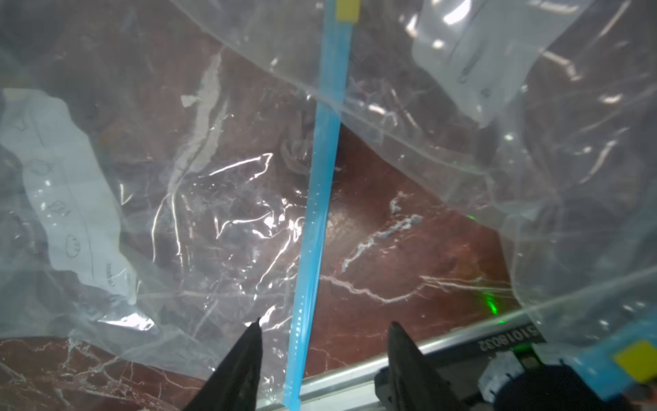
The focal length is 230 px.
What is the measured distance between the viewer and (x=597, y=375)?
139 mm

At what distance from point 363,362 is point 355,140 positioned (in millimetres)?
155

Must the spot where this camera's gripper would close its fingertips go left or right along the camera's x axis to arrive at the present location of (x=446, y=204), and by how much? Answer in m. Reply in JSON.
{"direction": "right", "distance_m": 0.065}

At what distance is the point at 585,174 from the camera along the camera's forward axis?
0.350 feet

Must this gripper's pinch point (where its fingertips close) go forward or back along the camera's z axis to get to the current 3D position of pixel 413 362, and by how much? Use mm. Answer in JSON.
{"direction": "back", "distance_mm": 23}

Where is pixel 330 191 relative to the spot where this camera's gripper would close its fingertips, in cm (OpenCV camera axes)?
(0.4, -5.6, 3.2)

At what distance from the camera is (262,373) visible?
196 mm

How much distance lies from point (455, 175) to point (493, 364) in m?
0.122

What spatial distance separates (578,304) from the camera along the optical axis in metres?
0.133

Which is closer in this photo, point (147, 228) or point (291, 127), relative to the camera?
point (291, 127)

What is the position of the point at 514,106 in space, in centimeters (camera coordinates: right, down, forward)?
(8.3, -3.8, 9.9)

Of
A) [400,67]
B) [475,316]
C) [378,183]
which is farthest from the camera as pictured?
[475,316]

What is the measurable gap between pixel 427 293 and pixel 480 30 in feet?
0.417

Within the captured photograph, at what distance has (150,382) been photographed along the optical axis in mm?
224

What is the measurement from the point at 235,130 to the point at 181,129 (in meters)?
0.031

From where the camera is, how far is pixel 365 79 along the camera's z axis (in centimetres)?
10.4

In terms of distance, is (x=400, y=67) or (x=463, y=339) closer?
(x=400, y=67)

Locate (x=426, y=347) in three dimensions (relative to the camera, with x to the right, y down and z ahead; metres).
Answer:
(0.072, 0.094, 0.159)

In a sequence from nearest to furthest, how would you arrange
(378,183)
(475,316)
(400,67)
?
(400,67)
(378,183)
(475,316)

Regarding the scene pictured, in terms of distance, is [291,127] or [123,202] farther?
[123,202]

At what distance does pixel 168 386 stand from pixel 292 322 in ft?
0.532

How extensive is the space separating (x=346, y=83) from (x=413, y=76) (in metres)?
0.029

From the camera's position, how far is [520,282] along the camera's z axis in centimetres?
13.3

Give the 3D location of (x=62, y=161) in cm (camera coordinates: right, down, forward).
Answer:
(-16.0, -2.3, 14.2)

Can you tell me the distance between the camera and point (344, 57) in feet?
0.335

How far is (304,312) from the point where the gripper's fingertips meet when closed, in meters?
0.071

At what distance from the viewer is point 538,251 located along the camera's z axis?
0.124 meters
